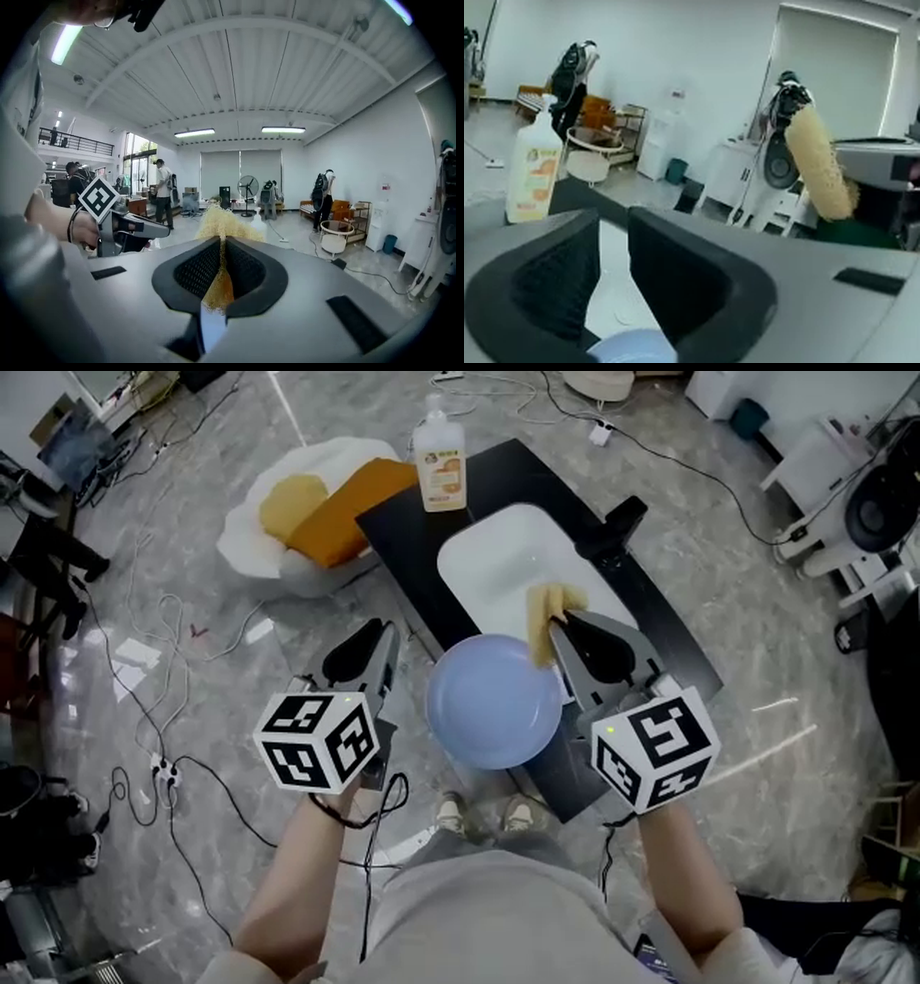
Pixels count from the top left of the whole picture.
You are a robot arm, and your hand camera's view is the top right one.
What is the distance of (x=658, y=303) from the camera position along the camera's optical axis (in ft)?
0.349

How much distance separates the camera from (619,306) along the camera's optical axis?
19.80 inches

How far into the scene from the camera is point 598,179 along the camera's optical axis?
2.305 meters

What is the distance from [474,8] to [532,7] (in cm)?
110.6

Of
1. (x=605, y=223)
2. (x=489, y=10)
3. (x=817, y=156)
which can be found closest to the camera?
(x=817, y=156)

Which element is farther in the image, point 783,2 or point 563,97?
point 783,2

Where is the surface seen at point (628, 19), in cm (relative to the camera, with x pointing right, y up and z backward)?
(-81.5, 238.0, -284.8)

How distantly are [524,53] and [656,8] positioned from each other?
258.8 cm

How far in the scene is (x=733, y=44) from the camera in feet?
9.032

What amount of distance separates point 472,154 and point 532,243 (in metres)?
2.458

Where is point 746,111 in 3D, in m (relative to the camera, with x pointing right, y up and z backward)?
(0.694, 0.828, -2.954)

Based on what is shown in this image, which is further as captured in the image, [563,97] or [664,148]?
[664,148]

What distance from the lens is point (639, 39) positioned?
290.8cm

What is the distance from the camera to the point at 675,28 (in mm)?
2794

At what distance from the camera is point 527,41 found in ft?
9.591

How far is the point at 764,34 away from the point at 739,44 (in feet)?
1.112

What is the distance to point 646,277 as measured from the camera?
11.3 cm
